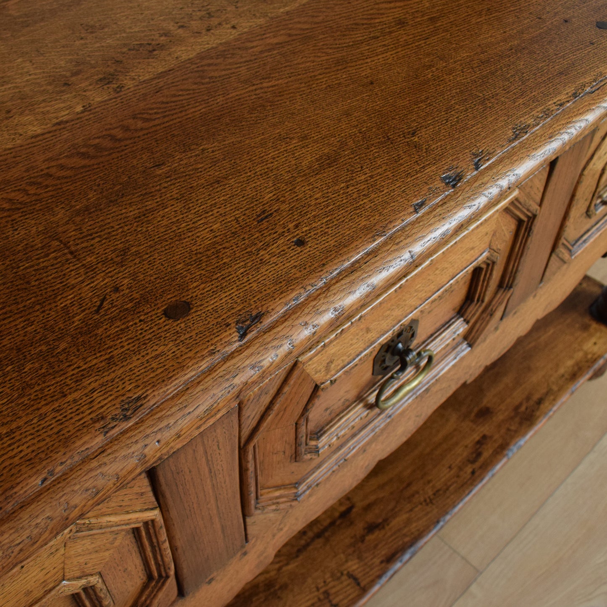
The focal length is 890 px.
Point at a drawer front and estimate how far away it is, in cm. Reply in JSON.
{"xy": [344, 361], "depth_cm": 63.0}
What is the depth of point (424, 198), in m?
0.597
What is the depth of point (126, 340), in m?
0.528
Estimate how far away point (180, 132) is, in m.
0.649
